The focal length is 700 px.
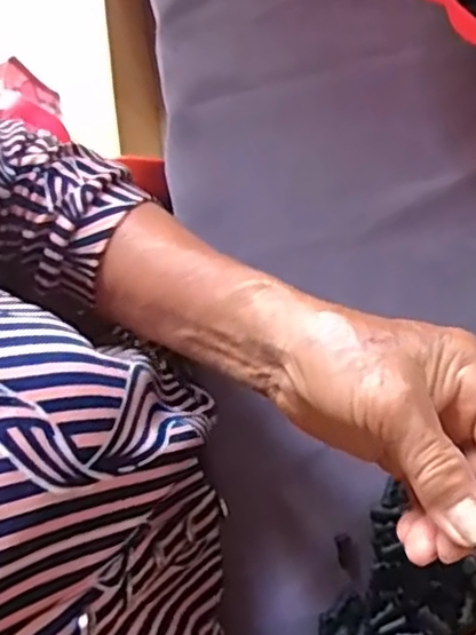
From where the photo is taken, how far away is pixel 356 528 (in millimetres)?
404

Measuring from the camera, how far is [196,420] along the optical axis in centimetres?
37.0

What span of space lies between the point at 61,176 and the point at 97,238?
4.1cm

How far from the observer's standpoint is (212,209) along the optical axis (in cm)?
41.0

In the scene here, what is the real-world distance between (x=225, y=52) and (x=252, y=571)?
30.0 cm

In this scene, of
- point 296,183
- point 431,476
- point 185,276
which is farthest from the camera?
point 296,183

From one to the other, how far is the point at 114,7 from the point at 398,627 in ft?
2.336

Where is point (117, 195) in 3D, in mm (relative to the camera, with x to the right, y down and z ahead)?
(-58, -62, 352)

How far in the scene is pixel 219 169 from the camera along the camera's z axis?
0.413 metres

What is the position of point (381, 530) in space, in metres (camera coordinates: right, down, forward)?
(0.080, 0.113, 0.398)

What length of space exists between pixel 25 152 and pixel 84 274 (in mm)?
66

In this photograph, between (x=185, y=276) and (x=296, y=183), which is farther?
(x=296, y=183)

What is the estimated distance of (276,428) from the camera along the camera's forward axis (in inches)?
15.92

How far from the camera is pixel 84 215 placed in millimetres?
340

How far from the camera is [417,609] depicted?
0.383 meters

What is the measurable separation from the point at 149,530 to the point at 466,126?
27.3cm

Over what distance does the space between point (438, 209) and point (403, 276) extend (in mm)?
45

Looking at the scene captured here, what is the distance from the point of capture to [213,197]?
411 millimetres

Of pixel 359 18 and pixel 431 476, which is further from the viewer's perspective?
pixel 359 18

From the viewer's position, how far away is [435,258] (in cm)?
40.1

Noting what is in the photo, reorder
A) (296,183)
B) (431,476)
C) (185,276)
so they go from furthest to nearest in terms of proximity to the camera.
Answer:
(296,183) > (185,276) > (431,476)

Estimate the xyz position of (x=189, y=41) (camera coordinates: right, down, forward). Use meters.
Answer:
(-0.031, -0.173, 0.428)
